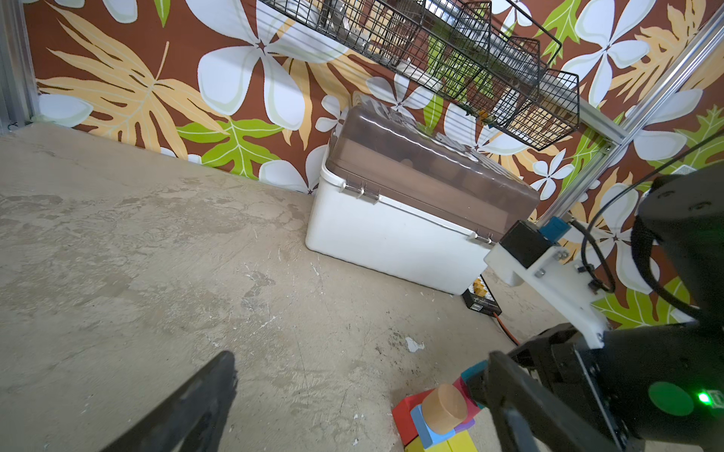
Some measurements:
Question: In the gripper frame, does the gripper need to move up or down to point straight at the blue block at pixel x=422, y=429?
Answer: down

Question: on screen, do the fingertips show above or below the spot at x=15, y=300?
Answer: below

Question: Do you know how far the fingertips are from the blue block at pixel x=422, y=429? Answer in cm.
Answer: 19.5

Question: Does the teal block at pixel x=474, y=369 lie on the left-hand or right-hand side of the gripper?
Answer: right

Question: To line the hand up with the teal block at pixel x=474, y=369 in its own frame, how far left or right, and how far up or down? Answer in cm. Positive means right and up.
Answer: [10.8, -13.2]

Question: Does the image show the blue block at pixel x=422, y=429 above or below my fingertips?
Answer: below

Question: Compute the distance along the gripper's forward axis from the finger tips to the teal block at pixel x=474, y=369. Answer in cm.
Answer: 9.1

